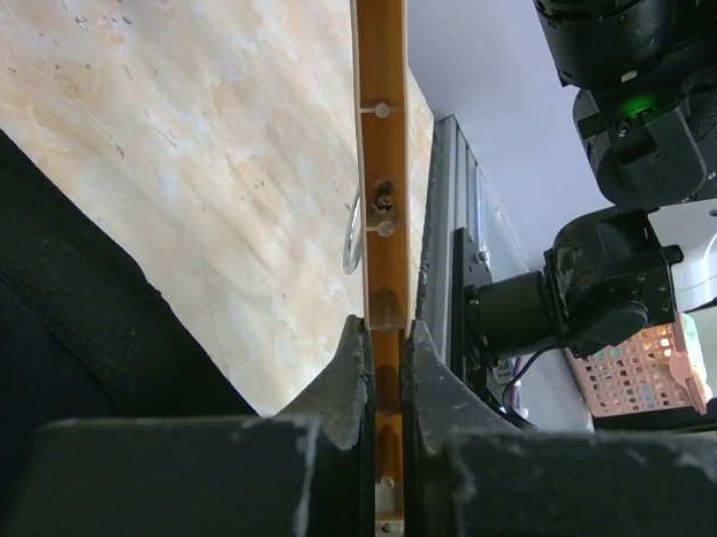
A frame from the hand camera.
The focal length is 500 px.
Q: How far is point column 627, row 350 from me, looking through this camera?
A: It's roughly 675 mm from the lens.
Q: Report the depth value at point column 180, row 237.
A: Maybe 169 mm.
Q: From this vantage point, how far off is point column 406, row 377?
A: Roughly 99 mm from the viewpoint.
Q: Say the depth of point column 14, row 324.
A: 116 mm.
